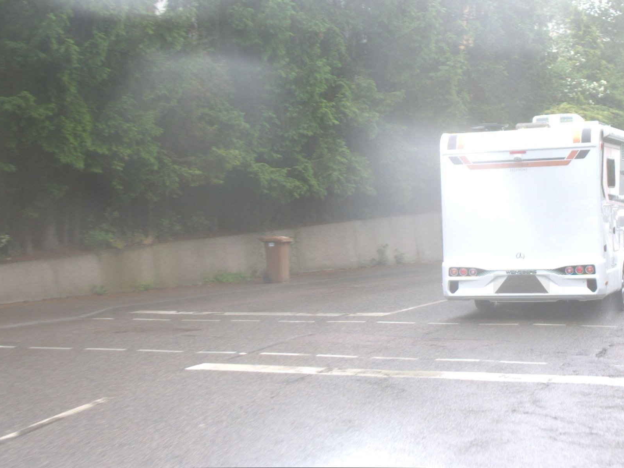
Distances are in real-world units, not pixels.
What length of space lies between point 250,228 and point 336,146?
9.33 ft

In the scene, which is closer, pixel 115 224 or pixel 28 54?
pixel 28 54

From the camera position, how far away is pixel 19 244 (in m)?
22.0

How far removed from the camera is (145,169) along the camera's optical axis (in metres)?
24.4

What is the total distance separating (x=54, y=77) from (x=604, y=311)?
917 centimetres

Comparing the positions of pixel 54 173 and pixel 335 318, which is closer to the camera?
pixel 335 318

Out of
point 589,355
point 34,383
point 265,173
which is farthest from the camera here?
point 265,173

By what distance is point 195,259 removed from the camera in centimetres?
2662

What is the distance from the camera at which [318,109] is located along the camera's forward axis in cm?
2847

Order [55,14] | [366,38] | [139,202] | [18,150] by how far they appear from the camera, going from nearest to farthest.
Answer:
[55,14], [18,150], [139,202], [366,38]

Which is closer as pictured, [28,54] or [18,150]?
[28,54]

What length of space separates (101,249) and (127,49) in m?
3.65

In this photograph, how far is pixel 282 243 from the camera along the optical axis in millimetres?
26743

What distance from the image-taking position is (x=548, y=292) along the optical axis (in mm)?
17603

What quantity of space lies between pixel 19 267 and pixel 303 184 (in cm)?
786

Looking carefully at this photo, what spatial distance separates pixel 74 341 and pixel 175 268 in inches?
392

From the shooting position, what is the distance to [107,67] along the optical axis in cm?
2158

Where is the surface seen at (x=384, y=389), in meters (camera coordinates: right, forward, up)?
(0.63, 11.63, -1.34)

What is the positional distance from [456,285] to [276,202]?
40.7 feet

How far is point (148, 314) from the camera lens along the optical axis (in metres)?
20.6

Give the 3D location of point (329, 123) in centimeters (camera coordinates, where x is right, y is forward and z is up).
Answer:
(40, 3032, 248)

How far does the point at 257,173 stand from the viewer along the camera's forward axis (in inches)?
1066

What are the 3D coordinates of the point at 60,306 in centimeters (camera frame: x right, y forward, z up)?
(-397, 2108, -113)
